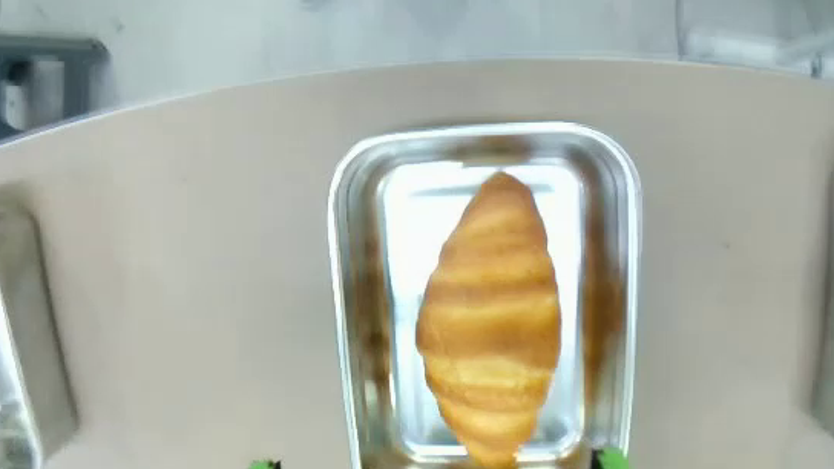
Taking depth into account, the container at pixel column 354, row 324 and the bread at pixel column 492, row 341 are 60 millimetres apart.
In camera coordinates, the container has a depth of 240 millimetres.
In the real world, the longest dimension of the bread is about 138 millimetres.
The bread has a width of 63 millimetres.
